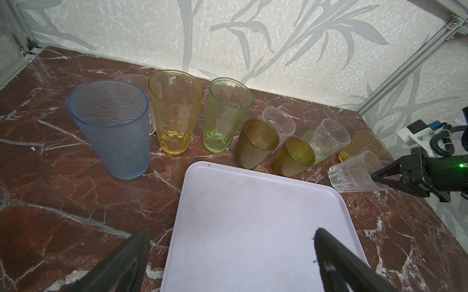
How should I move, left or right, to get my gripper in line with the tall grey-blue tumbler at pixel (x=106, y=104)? Left.
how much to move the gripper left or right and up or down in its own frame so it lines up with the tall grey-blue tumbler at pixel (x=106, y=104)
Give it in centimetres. Left: 18.5 centimetres, up: 2.9 centimetres.
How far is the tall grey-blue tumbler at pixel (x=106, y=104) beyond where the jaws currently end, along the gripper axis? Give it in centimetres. 17.7 centimetres.
